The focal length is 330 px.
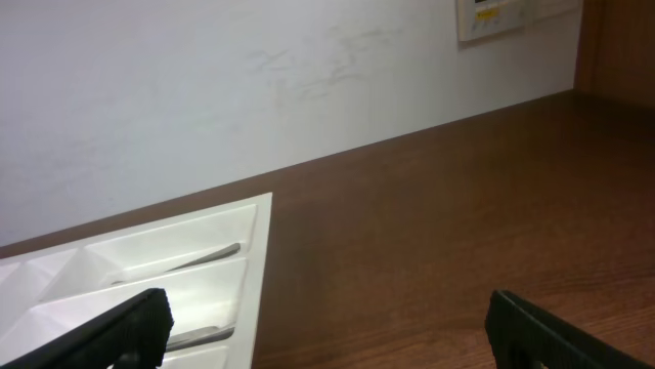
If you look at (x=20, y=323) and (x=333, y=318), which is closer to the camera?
(x=333, y=318)

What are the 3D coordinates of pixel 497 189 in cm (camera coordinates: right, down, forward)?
(21.9, 0.7, 41.8)

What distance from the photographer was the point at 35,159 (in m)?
0.566

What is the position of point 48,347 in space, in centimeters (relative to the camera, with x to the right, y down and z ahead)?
(-5.2, 3.1, 6.2)

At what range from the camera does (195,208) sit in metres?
0.569

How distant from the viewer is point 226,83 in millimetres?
551

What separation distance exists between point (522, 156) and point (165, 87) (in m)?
0.561

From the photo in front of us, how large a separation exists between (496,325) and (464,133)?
0.542m

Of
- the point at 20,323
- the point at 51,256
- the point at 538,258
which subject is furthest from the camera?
the point at 51,256

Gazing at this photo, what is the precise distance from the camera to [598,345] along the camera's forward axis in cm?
6.2

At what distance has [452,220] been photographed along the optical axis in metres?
0.385

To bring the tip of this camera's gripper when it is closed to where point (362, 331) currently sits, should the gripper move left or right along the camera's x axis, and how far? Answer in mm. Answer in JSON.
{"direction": "right", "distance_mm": 33}

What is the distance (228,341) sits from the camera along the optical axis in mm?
249

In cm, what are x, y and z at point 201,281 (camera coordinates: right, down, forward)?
(-12.8, 10.1, 34.2)

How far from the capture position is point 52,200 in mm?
603

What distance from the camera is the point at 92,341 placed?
6.6 cm

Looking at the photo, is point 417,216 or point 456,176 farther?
point 456,176

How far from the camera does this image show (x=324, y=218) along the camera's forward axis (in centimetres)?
45.1

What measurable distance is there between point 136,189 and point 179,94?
0.665 ft

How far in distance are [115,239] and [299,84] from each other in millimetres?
360

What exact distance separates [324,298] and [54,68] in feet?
1.776

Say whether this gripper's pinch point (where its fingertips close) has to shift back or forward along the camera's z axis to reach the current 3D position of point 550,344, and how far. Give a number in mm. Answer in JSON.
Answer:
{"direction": "back", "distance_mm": 26}

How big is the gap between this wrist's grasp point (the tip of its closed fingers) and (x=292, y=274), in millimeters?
285

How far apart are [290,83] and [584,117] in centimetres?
48.1

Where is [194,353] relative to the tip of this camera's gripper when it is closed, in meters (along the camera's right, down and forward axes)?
(-0.099, 0.095, 0.157)

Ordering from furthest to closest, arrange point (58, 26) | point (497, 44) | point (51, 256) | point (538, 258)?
point (497, 44) → point (58, 26) → point (51, 256) → point (538, 258)

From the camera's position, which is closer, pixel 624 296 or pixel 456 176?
pixel 624 296
